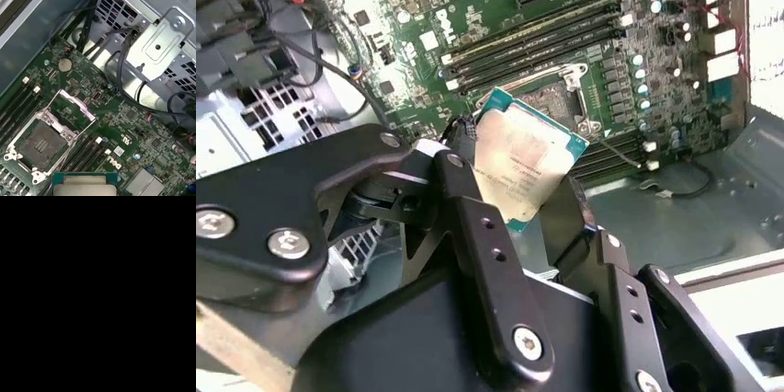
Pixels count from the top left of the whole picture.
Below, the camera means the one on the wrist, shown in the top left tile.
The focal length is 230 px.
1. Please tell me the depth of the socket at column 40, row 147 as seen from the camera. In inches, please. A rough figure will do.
It's about 13in away.
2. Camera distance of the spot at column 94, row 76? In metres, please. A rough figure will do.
The spot at column 94, row 76 sits about 0.35m away.
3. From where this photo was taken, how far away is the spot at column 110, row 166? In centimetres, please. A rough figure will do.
Looks like 35cm.
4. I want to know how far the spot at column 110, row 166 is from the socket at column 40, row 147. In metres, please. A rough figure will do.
0.11m
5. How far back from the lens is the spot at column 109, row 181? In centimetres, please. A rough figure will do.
Somewhere near 16cm.
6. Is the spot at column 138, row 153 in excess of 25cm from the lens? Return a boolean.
true
